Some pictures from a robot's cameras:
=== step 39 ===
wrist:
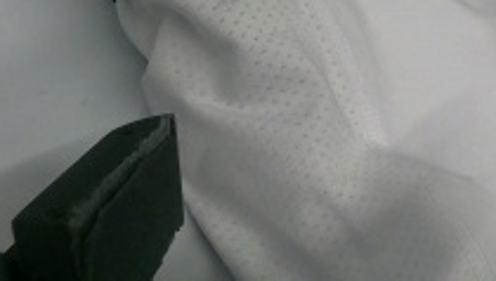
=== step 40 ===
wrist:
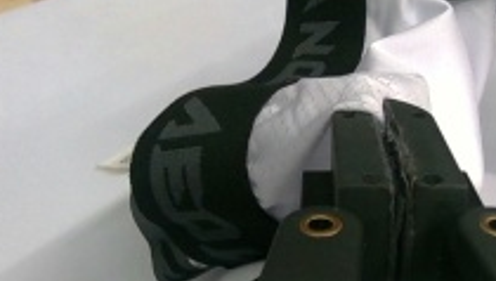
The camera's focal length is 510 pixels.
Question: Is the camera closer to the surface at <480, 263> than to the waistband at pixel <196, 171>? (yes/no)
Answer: Yes.

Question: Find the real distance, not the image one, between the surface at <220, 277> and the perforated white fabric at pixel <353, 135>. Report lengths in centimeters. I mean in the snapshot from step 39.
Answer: A straight line from the surface at <220, 277> to the perforated white fabric at pixel <353, 135> would be 4.2 cm long.

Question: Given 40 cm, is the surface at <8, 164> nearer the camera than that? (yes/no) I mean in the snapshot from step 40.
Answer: Yes.

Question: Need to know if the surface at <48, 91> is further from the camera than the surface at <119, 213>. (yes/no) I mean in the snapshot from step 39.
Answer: Yes.

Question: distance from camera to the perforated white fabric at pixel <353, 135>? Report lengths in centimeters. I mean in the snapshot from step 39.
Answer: From the lens, the perforated white fabric at pixel <353, 135> is about 11.6 cm away.

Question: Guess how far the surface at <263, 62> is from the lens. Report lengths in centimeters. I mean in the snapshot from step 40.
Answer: The distance between the camera and the surface at <263, 62> comes out to 33.0 cm.

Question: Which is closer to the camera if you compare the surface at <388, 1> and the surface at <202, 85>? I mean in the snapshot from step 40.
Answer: Of the surface at <388, 1> and the surface at <202, 85>, the camera is closer to the surface at <388, 1>.

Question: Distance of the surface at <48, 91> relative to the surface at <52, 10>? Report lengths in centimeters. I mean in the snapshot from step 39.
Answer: The distance of the surface at <52, 10> from the surface at <48, 91> is about 2.3 cm.

